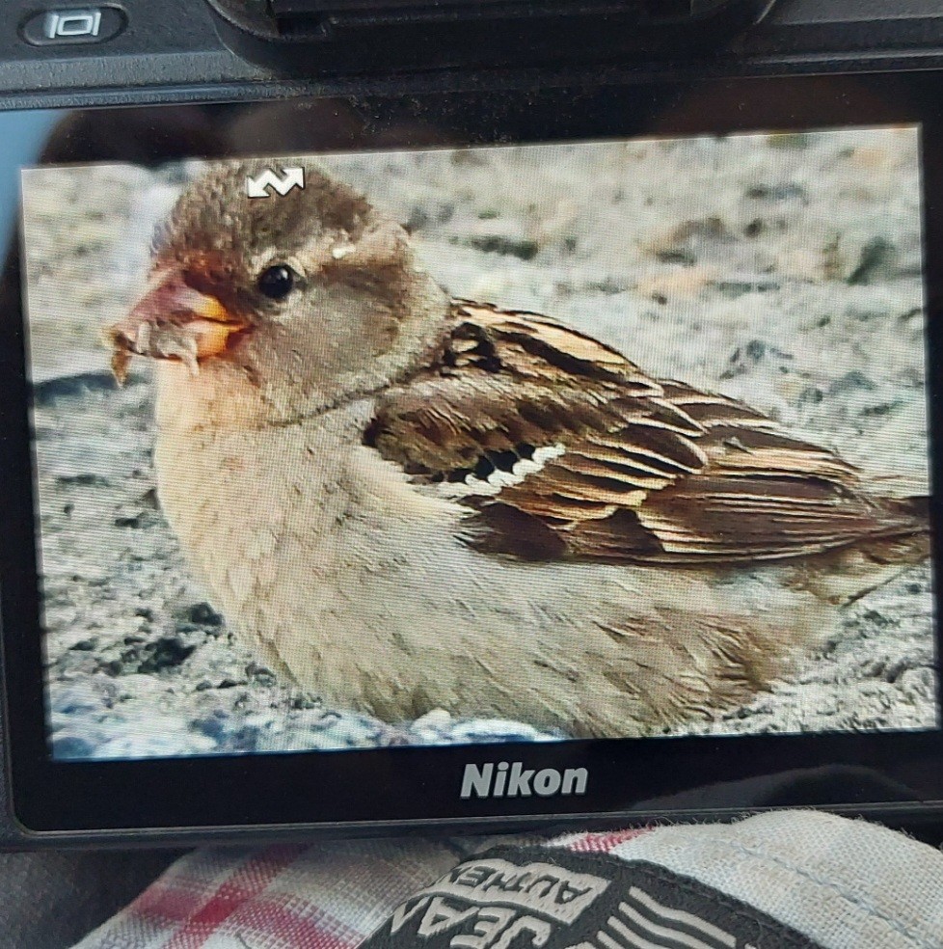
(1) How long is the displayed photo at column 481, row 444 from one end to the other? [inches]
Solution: 2.5 inches
